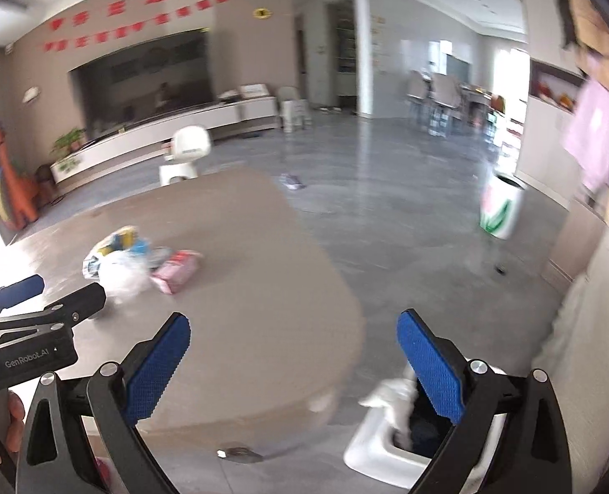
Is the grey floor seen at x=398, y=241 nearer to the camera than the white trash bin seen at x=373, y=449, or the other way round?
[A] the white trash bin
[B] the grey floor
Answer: A
